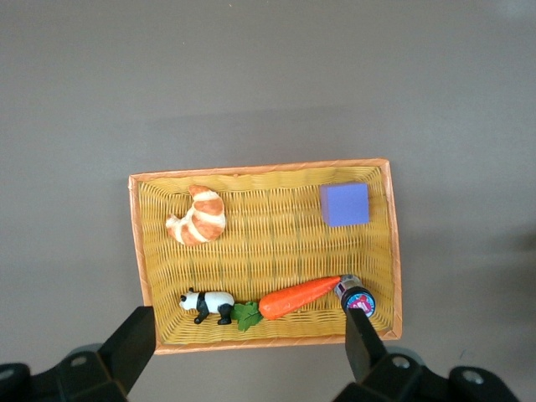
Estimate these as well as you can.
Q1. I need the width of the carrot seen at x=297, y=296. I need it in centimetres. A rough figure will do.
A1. 4 cm

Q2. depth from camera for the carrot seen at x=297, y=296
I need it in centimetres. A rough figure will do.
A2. 53 cm

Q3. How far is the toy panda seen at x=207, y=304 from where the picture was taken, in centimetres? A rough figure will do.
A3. 53 cm

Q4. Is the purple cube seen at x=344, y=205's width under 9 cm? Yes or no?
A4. yes

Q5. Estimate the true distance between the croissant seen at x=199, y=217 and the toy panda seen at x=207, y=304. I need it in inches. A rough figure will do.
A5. 6 in

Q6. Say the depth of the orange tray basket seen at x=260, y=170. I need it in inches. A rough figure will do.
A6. 19 in

